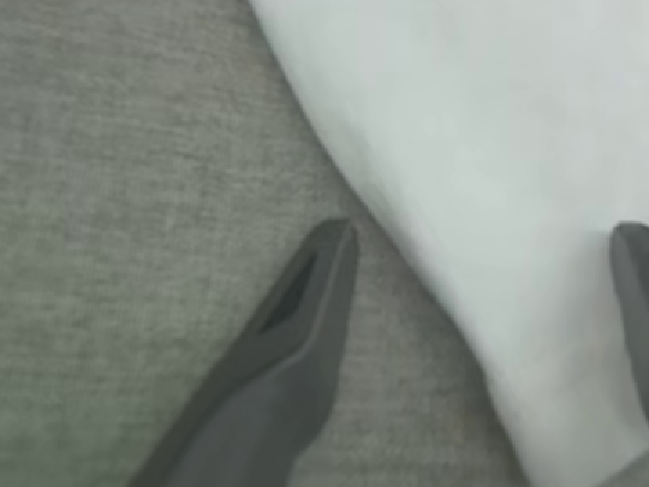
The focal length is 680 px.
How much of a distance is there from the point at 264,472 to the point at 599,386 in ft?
0.164

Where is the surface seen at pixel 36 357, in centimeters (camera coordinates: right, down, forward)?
(-3.4, 1.4, 9.6)

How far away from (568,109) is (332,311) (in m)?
0.054

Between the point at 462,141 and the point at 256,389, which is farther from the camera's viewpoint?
the point at 462,141

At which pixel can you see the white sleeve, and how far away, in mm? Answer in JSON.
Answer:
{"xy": [563, 134], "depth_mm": 107}

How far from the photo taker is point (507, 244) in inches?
4.02

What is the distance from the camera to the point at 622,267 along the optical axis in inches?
3.55

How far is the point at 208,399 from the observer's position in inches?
3.12

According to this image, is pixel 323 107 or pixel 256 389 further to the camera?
pixel 323 107

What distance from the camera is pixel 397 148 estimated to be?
10.6 cm

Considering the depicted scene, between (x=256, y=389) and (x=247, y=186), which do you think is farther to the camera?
(x=247, y=186)

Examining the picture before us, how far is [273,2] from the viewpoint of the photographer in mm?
115

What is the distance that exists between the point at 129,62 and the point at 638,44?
3.40 inches

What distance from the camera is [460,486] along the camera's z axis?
3.78 inches

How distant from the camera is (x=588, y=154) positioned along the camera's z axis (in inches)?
4.19

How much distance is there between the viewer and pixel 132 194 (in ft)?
0.344

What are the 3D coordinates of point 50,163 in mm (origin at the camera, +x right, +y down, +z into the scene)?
(-37, -11, 105)
